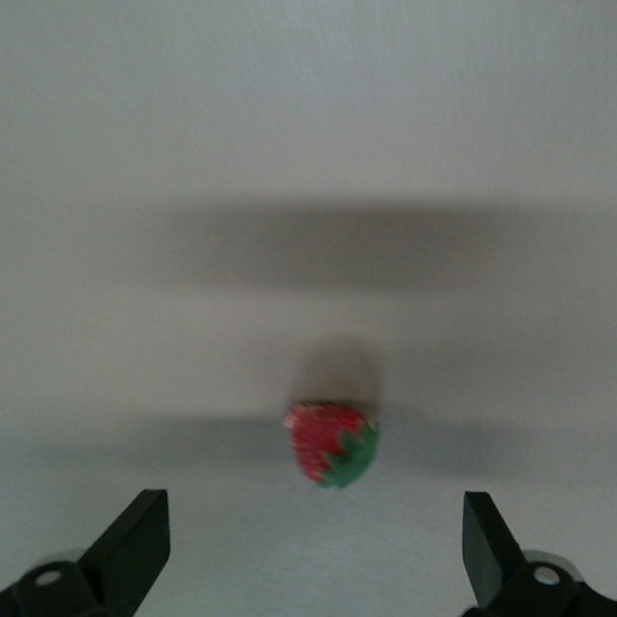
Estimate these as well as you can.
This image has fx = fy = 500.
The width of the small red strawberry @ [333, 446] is 0.030 meters.
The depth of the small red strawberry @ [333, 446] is 0.171 meters.
